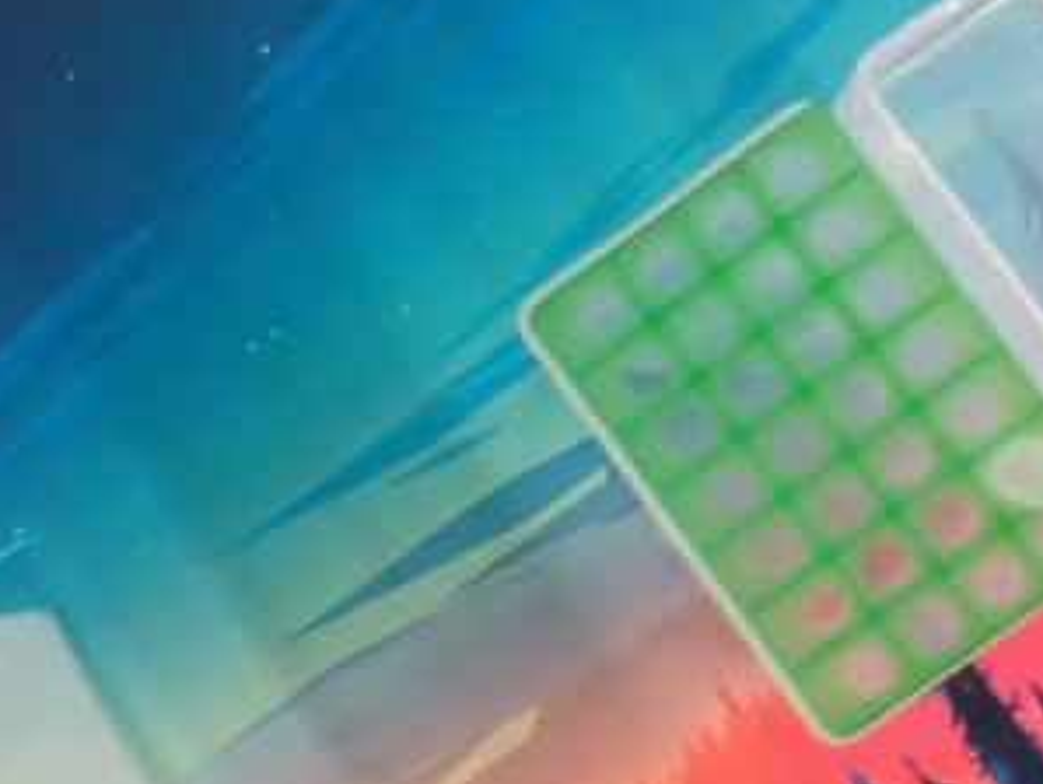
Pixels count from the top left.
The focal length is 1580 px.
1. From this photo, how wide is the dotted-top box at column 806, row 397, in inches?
I'd say 3.3 in.
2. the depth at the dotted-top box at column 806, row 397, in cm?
35.9 cm, roughly.
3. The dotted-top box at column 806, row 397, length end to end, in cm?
I'd put the dotted-top box at column 806, row 397 at 12.3 cm.
